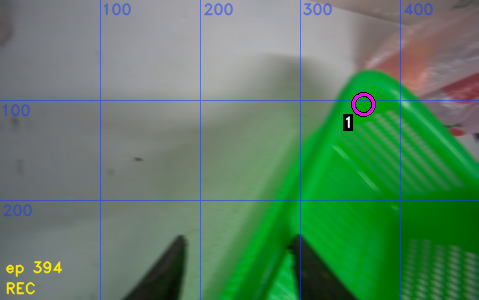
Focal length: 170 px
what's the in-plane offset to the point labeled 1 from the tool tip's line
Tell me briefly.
14.2 centimetres right and 4.3 centimetres up.

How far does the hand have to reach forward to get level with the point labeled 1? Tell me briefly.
About 12.4 centimetres.

